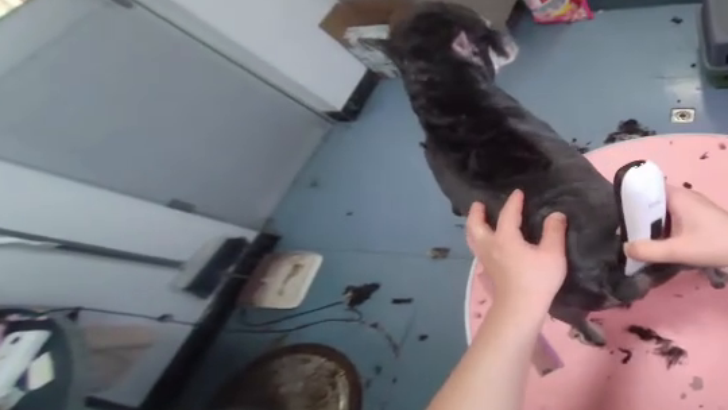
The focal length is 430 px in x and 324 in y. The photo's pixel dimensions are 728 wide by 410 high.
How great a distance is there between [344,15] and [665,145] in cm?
212.7

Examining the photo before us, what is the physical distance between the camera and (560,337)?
24.33 inches

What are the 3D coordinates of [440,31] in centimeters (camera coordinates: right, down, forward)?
(7.0, -25.7, 50.4)

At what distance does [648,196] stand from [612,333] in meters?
0.434

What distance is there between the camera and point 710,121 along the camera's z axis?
1.334 m

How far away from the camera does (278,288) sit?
95.81 inches

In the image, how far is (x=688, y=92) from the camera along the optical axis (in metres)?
1.424

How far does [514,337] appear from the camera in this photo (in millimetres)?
349

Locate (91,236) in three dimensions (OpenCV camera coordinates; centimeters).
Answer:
(-88.8, 14.8, 242.1)

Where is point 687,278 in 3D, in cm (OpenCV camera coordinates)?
(43.6, 16.0, 52.4)

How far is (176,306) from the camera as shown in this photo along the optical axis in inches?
95.80

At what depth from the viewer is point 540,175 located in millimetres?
423

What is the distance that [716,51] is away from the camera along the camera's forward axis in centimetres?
118.8

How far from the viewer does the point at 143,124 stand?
235.8 centimetres

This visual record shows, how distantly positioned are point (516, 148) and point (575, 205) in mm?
103
